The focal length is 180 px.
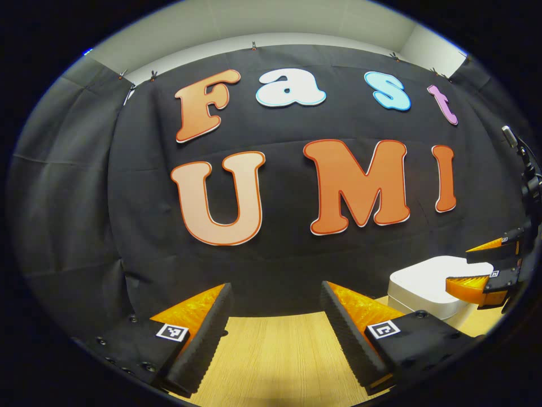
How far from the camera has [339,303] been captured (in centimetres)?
9.5

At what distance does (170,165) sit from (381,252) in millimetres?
789

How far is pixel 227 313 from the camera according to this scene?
11.0 centimetres

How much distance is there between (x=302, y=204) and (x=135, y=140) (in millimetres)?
605

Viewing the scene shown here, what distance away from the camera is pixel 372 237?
52.3cm

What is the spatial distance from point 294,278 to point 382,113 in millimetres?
734

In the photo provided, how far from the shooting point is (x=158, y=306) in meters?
0.457

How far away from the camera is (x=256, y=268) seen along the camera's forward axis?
53.1cm

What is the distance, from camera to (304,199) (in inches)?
20.18

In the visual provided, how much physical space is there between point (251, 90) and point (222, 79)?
0.462 ft

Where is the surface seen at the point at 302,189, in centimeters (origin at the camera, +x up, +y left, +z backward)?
(4.5, -9.0, -51.0)

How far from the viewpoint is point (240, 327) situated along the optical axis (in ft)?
1.684

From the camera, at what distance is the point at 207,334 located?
0.216 ft

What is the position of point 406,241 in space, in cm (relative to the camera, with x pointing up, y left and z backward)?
(-15.7, -50.1, -51.7)
